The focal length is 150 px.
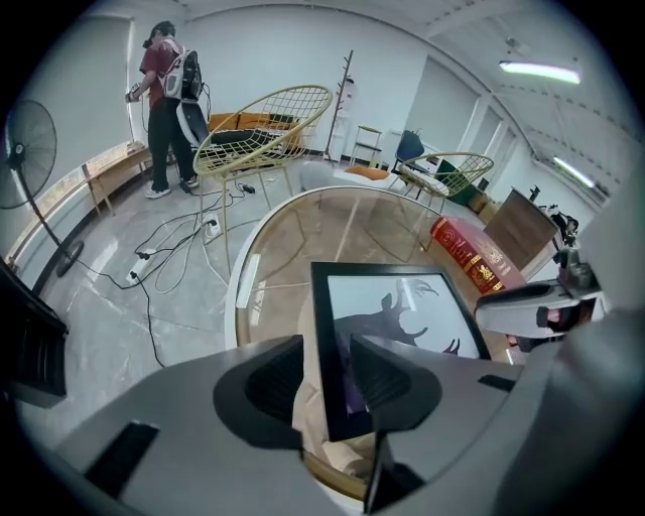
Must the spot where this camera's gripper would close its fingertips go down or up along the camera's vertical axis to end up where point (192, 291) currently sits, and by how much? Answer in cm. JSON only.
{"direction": "down", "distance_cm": 8.8}

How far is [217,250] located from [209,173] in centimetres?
48.7

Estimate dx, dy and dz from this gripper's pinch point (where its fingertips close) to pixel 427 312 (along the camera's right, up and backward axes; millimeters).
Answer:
(90, 3, -16)

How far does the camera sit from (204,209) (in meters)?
0.930

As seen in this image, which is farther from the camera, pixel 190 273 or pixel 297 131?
pixel 190 273

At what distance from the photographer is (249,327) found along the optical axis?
13.3cm

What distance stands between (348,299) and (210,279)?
2.401 ft

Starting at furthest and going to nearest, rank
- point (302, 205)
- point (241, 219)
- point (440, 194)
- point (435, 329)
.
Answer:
point (241, 219) > point (440, 194) > point (302, 205) > point (435, 329)

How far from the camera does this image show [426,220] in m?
0.403

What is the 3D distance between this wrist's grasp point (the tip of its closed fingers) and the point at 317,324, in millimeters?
15

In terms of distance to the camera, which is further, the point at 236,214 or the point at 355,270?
the point at 236,214

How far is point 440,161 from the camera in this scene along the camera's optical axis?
2155mm

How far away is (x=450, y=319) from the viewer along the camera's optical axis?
12.3 centimetres

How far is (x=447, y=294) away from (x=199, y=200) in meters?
1.567

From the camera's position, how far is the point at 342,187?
0.359 meters

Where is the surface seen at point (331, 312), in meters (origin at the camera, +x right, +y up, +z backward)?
(0.004, -0.042, -0.116)

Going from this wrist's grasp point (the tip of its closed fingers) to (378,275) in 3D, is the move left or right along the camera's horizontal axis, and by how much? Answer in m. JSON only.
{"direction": "right", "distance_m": 0.042}

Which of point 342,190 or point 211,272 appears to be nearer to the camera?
point 342,190

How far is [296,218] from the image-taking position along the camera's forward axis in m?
0.286

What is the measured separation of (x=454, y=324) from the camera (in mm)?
121

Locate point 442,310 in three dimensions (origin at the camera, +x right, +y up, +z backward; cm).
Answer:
(11.9, -5.2, -12.8)

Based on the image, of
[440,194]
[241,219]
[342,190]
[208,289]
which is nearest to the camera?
[342,190]

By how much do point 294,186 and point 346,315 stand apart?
1472mm

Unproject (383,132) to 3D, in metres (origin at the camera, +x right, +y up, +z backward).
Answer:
(1.036, 2.281, -2.161)

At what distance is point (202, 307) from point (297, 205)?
0.596 m

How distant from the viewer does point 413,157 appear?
1726mm

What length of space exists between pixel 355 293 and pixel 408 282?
0.192 ft
